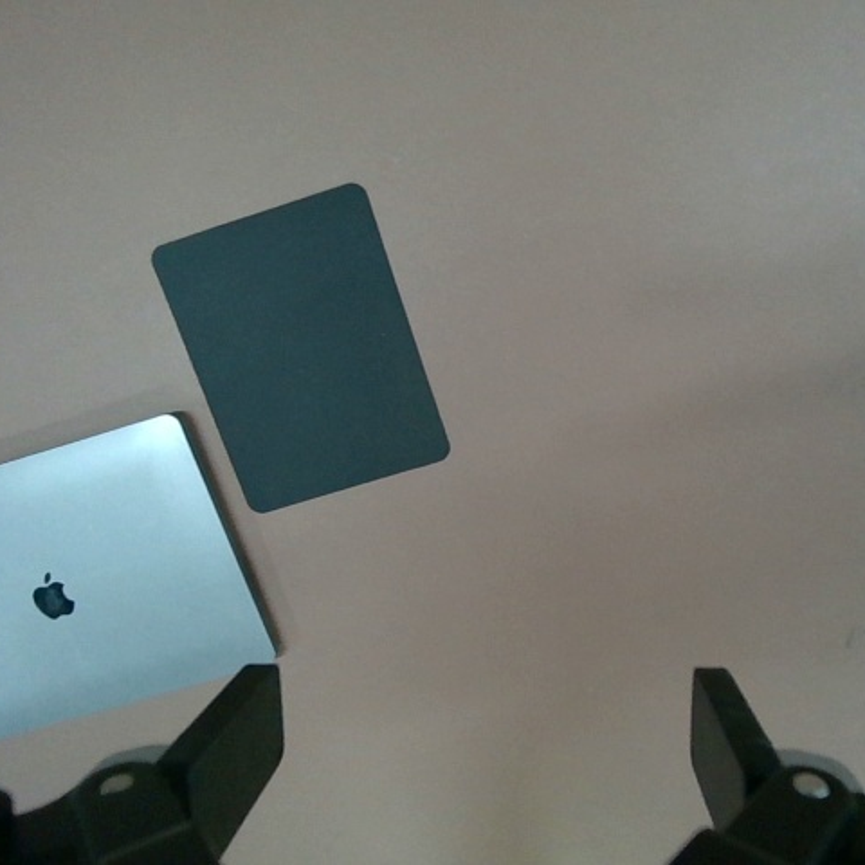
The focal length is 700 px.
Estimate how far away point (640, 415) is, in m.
0.523
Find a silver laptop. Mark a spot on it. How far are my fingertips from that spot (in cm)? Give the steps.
Where the fingertips would meet: pixel (486, 704), depth ≈ 16.4 cm
Silver laptop: pixel (101, 595), depth ≈ 54.1 cm
Forward = object depth - fingertip depth = 54.1 - 16.4 = 37.7 cm
Right of the fingertips ≈ -32.4 cm
Down from the fingertips ≈ 5.9 cm
Straight-line distance = sqrt(forward^2 + right^2 + down^2) = sqrt(37.7^2 + (-32.4)^2 + 5.9^2) = 50.1 cm
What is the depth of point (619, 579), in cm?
55.1
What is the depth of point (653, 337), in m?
0.511
